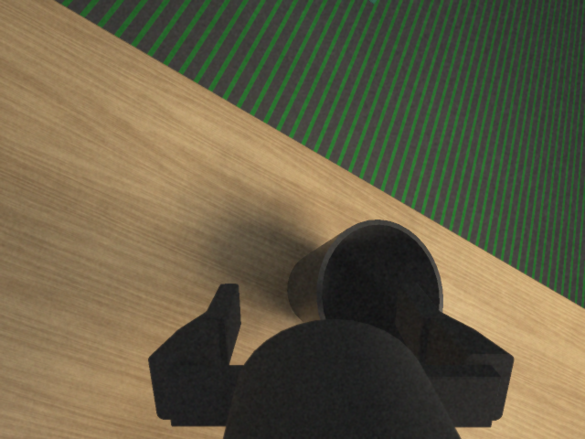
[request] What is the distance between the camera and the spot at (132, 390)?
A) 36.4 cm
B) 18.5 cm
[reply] B
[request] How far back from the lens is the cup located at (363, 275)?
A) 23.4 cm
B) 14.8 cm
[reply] A
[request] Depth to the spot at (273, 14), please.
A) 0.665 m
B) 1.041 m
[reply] B
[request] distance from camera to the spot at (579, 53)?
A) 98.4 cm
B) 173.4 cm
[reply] B
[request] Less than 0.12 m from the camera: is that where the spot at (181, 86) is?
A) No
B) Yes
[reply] A
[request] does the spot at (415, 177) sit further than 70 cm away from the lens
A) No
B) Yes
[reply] B
